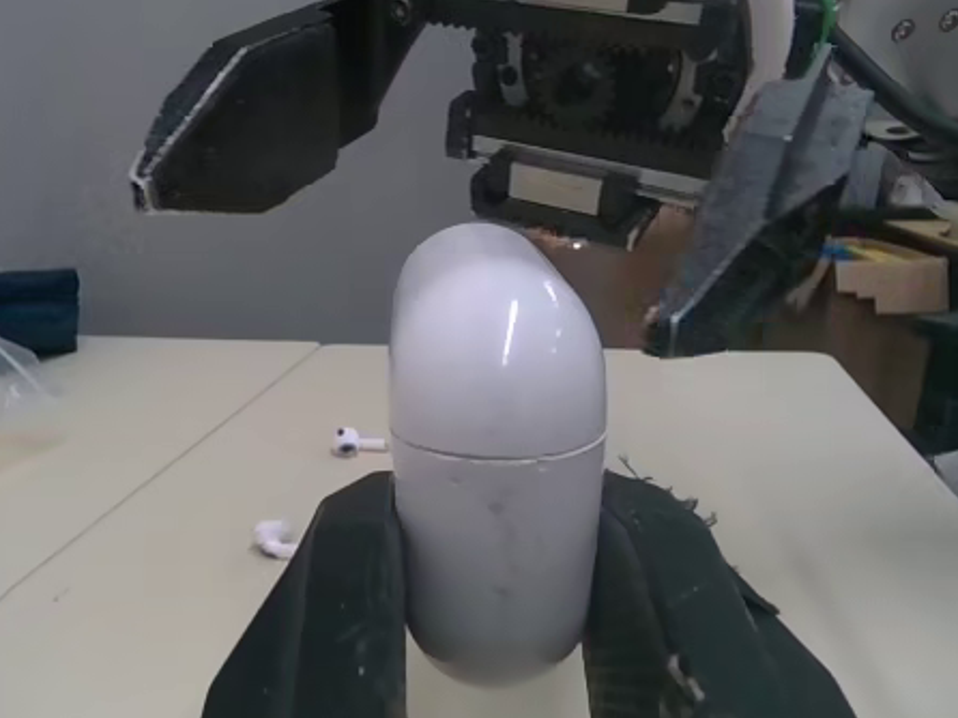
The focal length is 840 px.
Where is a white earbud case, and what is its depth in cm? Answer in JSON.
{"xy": [497, 471], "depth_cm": 7.5}
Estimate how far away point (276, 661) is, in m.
0.066
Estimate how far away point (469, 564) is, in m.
0.078
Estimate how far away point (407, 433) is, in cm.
7.9
